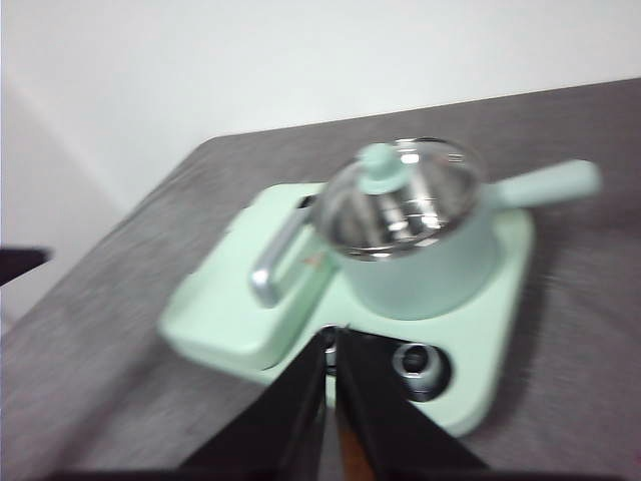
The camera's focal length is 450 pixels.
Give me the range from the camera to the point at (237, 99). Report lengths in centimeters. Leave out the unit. 100.3
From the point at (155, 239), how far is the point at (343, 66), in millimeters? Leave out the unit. 472
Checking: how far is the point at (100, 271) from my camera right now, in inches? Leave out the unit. 33.0
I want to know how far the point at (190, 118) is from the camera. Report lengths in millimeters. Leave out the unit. 1122
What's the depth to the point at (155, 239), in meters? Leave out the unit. 0.847
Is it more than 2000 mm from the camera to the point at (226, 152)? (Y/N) N
